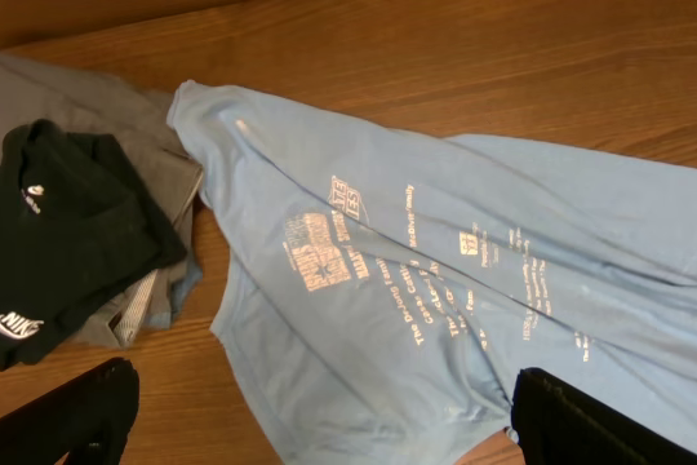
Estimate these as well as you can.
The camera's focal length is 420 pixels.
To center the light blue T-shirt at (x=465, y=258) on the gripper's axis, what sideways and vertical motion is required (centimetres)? 15.0 cm right / 15.5 cm down
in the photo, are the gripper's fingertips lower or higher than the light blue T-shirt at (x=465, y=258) lower
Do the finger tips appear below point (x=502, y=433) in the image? no
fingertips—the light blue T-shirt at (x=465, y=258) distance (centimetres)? 39.4 cm
